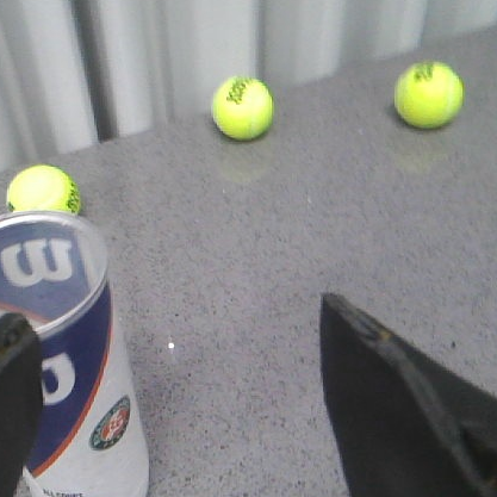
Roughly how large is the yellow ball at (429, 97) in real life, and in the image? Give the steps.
Real size ≈ 7.1 cm
Endpoints: (429, 61), (429, 128)
Size in the image = 128 - 61 = 67 px
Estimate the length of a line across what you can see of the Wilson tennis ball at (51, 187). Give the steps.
Real size ≈ 6.3 cm
Endpoints: (9, 186), (78, 189)
Size in the image = √((78 - 9)² + (189 - 186)²) = 69 px
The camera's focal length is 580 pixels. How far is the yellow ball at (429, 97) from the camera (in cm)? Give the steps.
Depth = focal length · real size / size in the image = 580 · 7.1 / 67 = 61.5 cm
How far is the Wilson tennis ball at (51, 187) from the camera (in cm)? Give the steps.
Depth = focal length · real size / size in the image = 580 · 6.3 / 69 = 53.0 cm
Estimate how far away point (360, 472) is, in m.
0.10
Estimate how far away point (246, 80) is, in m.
0.65
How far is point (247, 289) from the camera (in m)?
0.51
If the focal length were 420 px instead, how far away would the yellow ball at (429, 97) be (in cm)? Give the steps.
Depth = focal length · real size / size in the image = 420 · 7.1 / 67 = 44.5 cm
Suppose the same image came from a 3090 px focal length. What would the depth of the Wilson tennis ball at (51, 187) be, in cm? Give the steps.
Depth = focal length · real size / size in the image = 3090 · 6.3 / 69 = 282.1 cm
